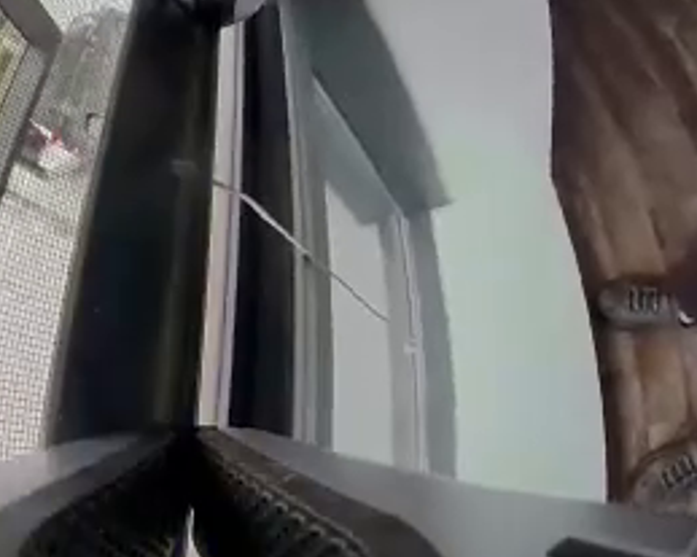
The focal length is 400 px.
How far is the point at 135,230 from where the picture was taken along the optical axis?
0.11 m

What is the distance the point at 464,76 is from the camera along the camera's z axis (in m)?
0.69

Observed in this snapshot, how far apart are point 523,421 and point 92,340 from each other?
1.02 meters

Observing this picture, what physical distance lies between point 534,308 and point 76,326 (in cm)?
104.6

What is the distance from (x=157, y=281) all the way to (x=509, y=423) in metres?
1.01

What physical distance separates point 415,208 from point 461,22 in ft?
1.95

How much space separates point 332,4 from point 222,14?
48.5 cm

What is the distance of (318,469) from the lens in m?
0.09

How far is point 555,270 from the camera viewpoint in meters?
0.99

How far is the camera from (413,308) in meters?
1.15

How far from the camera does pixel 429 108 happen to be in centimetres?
76.9

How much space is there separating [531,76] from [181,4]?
739mm

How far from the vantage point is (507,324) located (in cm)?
102.6

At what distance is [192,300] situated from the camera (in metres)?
0.12

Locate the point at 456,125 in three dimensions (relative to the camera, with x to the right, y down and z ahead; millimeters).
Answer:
(225, -294, 818)

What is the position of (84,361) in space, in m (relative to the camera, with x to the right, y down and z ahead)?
(-0.068, 0.025, 0.092)

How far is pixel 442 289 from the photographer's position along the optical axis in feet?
3.68

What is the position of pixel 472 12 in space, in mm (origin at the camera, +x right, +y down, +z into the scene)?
(210, -379, 566)
